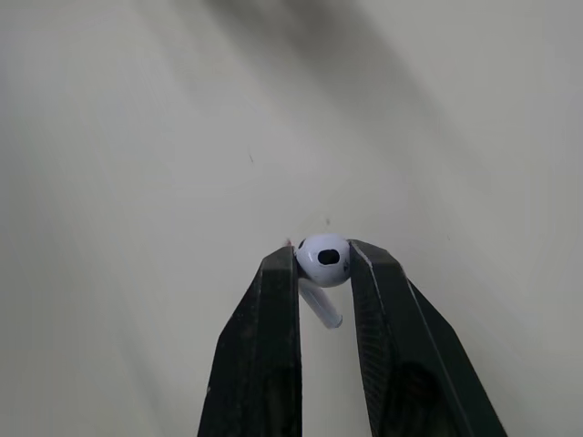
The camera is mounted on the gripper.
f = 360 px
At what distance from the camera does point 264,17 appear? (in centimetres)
Around 18.1 centimetres
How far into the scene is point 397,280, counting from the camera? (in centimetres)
Around 7.2 centimetres
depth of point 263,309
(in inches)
Around 2.7 inches
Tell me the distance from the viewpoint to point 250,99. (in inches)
Around 6.9 inches
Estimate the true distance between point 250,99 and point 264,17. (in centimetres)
Around 4.6 centimetres
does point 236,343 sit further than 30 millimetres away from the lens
Yes
